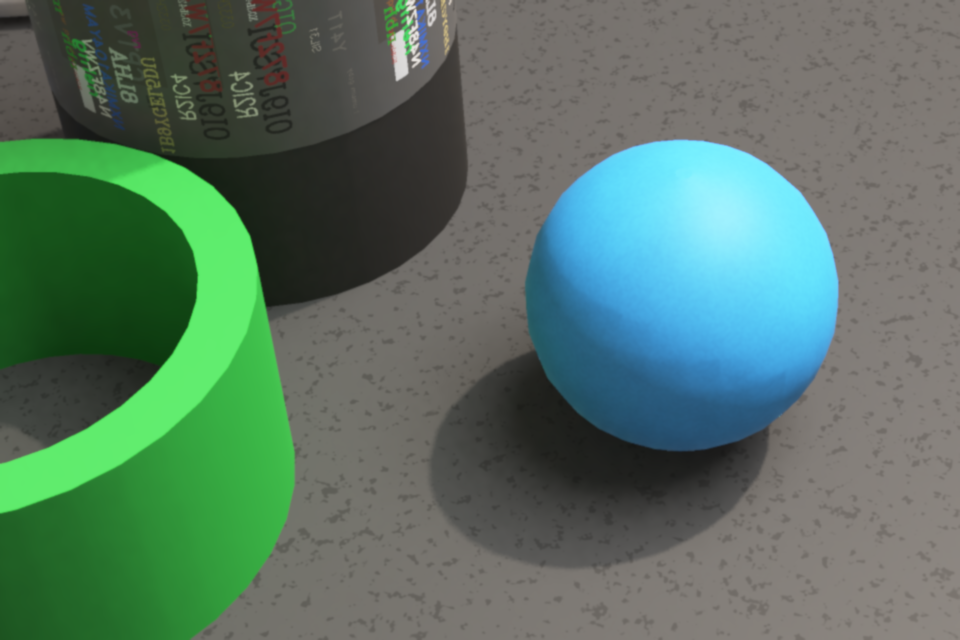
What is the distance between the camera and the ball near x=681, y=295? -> 27.6 cm
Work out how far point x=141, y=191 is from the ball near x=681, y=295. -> 10.2 cm
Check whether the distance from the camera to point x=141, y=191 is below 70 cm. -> yes
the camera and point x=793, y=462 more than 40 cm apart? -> no
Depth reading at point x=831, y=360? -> 33.0 cm
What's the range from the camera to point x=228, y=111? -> 31.6 cm
